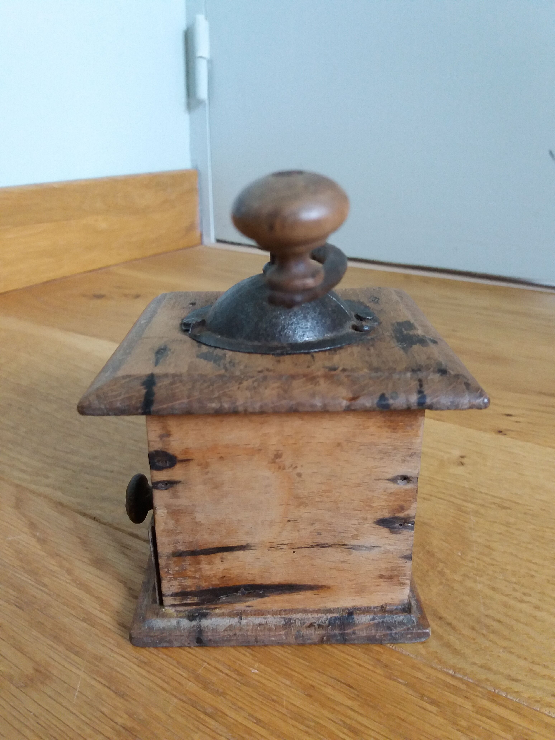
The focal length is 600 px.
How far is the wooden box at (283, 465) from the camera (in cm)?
26.6
